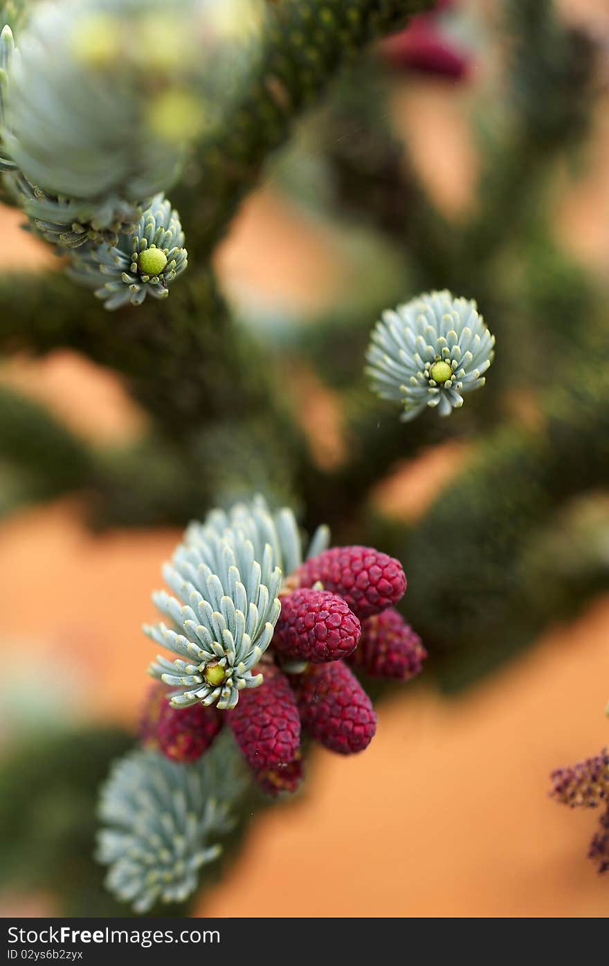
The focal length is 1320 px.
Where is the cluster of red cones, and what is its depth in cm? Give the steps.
Pixel: (307, 670)
Edge pixels: (184, 761), (404, 582)
Apparent size = sqrt((404 - 184)**2 + (761 - 582)**2) = 284 px
Real size ~ 4.2 cm
Depth = focal length * real size / apparent size = 1320 * 4.2 / 284 = 19.5 cm
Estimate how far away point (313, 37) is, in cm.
25.2
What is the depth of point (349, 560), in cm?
19.7
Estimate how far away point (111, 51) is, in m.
0.143
